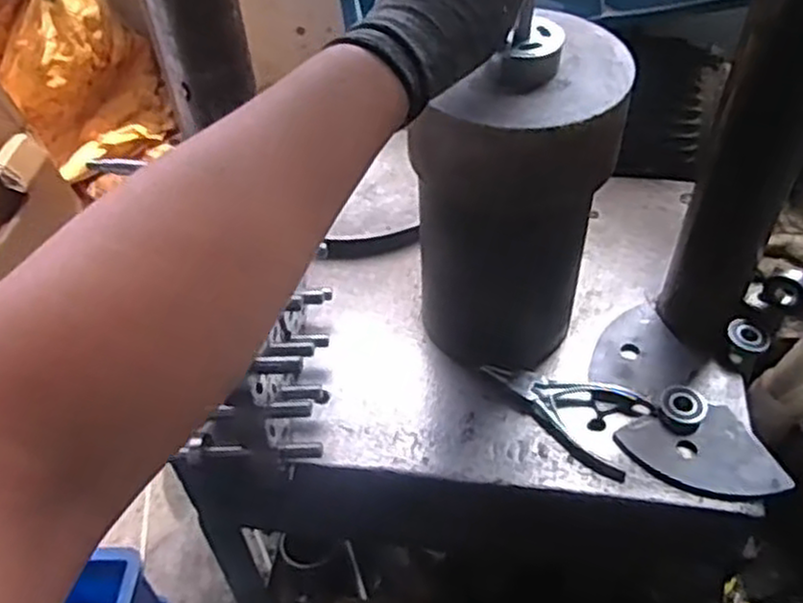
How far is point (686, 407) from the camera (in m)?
0.60
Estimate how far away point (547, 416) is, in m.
0.60
